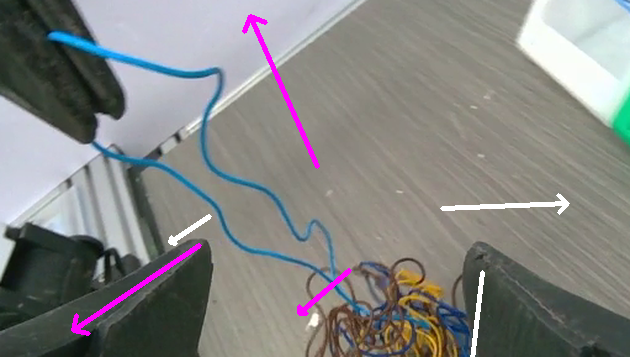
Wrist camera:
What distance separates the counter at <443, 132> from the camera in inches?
I'd estimate 18.4in.
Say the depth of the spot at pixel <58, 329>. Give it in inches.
Roughly 3.4in from the viewpoint.
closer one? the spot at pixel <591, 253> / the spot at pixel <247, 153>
The spot at pixel <591, 253> is closest.
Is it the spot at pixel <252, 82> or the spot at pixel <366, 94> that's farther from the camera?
I'd go with the spot at pixel <252, 82>.
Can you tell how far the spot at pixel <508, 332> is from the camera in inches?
It's about 4.2in away.
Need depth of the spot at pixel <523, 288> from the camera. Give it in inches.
The spot at pixel <523, 288> sits about 4.0in away.
